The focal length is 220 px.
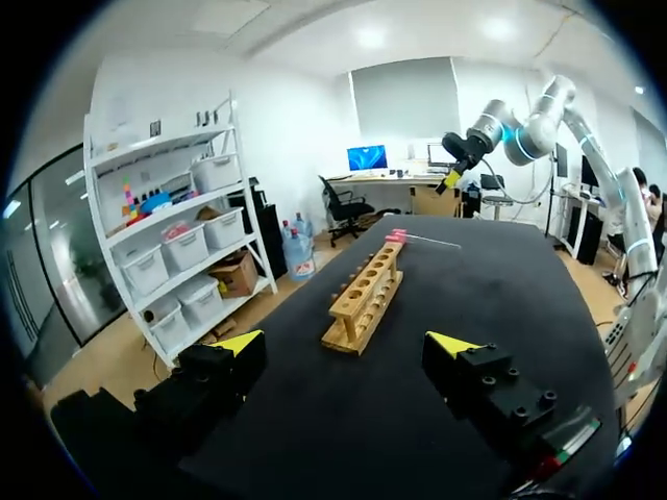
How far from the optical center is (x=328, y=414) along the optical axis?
221 millimetres

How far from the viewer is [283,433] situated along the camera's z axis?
194 millimetres

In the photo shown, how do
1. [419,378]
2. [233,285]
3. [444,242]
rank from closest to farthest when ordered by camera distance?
[419,378]
[444,242]
[233,285]

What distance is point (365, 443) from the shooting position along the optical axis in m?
0.179

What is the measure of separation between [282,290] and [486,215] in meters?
2.874

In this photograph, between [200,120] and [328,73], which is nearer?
[200,120]

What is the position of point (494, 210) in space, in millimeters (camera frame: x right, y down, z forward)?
(2136, -619, 2539)

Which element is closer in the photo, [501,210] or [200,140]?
[200,140]

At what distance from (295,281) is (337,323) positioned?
5.760 ft

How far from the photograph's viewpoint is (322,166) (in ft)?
9.816

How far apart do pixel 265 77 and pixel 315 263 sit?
2.280 meters

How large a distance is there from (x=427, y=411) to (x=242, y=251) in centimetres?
181.1

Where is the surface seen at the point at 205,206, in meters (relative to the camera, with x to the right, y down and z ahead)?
(-1.084, -0.377, 1.456)

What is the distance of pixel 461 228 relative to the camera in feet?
2.442

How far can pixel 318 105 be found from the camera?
2.654 metres

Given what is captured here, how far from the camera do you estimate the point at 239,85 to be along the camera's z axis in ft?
5.208

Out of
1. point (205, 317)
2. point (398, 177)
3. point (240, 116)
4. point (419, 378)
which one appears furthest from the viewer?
point (398, 177)

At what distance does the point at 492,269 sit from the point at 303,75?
3250 millimetres

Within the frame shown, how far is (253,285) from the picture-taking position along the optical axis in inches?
67.16

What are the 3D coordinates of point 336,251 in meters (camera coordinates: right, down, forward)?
(-0.087, -0.035, 2.524)

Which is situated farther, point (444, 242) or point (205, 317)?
point (205, 317)

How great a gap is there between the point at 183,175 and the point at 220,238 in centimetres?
54.0

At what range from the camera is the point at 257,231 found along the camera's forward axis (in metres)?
1.668
